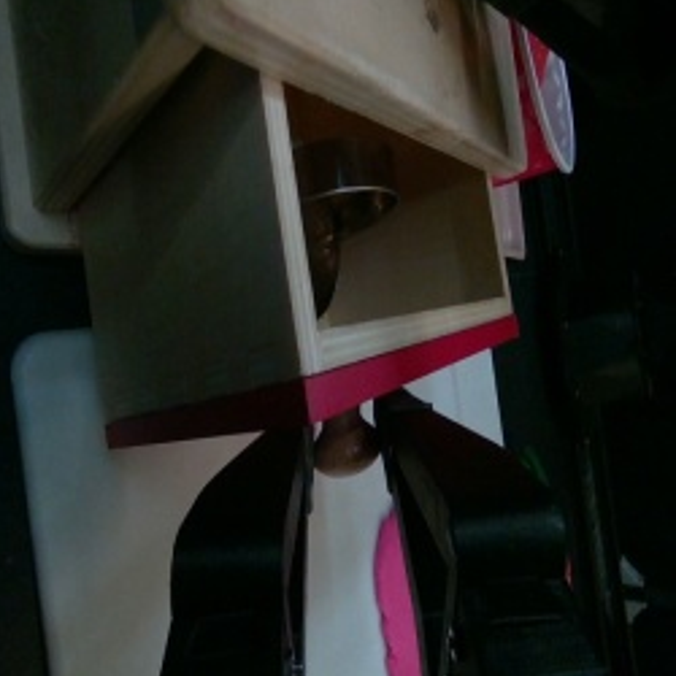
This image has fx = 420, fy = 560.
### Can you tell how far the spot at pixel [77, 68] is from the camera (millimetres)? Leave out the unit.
99

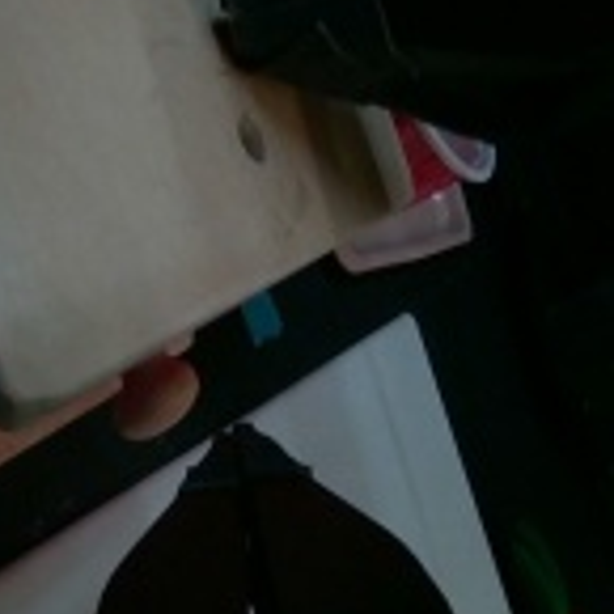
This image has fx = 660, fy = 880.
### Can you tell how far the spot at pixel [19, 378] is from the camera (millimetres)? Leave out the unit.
86

